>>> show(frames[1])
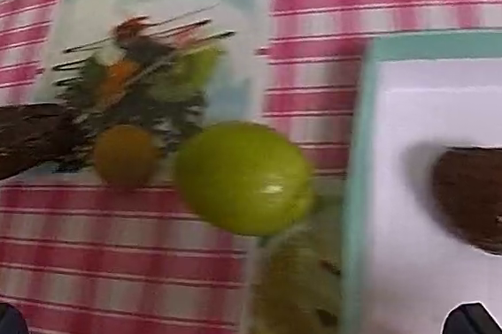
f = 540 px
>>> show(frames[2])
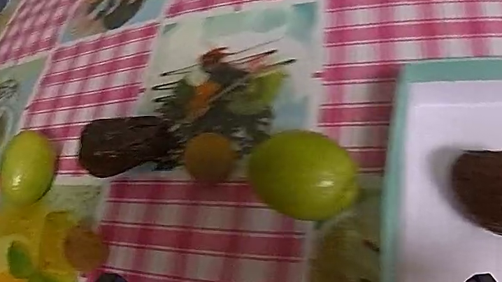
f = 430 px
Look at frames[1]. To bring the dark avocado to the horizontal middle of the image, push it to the right.
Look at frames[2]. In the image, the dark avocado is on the left.
